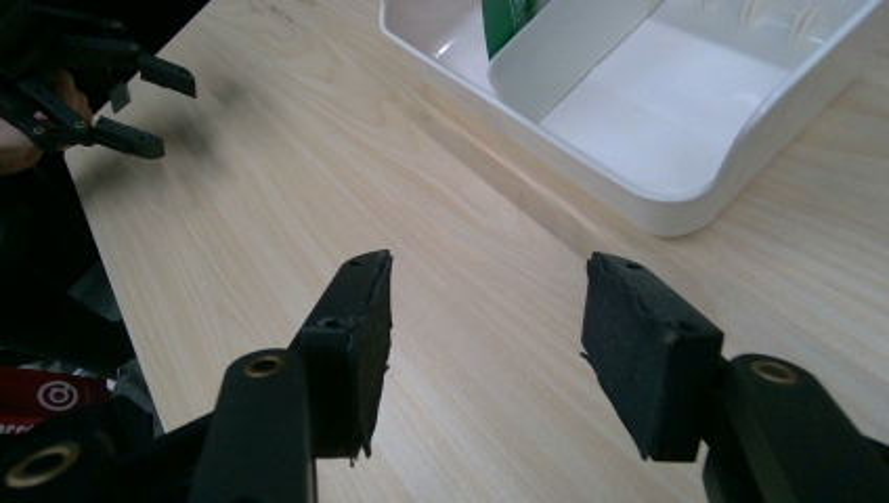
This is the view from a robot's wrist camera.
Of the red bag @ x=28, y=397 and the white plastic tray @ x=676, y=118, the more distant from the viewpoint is the red bag.
